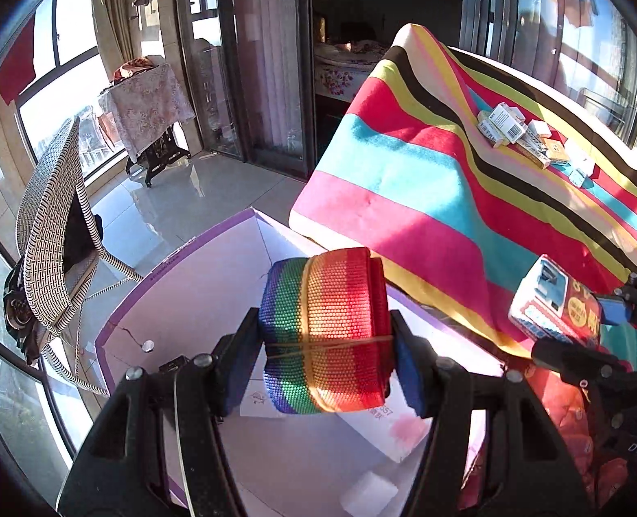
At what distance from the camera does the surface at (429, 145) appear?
It's roughly 17.9 centimeters from the lens.

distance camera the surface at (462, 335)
Roughly 15.5 centimeters from the viewpoint.

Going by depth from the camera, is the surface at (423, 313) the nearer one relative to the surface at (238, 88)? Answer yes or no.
Yes

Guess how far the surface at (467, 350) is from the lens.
Roughly 15.8 centimeters.

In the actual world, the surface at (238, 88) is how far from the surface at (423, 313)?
They're about 130.5 centimeters apart.

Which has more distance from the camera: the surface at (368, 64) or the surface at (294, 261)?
the surface at (368, 64)

